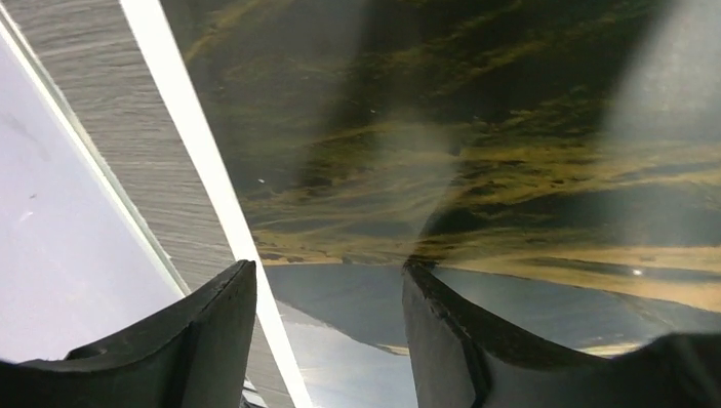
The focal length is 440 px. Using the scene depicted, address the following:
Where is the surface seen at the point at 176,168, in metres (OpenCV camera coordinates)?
(-0.070, -0.013, 0.165)

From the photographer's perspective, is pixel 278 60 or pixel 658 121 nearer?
pixel 658 121

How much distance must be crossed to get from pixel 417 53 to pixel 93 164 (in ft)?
0.788

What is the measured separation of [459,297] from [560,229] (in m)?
0.034

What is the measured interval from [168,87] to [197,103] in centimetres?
1.1

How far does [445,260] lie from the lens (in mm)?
142

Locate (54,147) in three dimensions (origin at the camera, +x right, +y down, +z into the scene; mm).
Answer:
(-176, -33, 245)

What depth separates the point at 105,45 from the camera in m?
0.137

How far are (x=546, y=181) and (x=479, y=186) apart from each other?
0.053 feet

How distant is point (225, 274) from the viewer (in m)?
0.128

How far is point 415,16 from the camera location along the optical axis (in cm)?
9.7

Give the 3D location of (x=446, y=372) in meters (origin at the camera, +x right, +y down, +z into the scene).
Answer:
(0.018, 0.035, 0.093)

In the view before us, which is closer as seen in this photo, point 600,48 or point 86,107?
point 600,48

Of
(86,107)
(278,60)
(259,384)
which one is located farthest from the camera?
(259,384)

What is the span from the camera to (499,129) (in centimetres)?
10.7

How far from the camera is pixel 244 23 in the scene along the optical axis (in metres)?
0.113

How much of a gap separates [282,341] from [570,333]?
138 mm

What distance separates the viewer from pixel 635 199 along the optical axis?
0.349 feet

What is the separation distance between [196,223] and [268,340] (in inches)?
3.19

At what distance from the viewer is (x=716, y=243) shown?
0.106 m

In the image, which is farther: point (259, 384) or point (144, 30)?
point (259, 384)

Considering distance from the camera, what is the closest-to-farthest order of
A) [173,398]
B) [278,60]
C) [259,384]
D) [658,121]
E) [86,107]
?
[173,398] < [658,121] < [278,60] < [86,107] < [259,384]

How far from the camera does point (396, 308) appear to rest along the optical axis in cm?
16.9
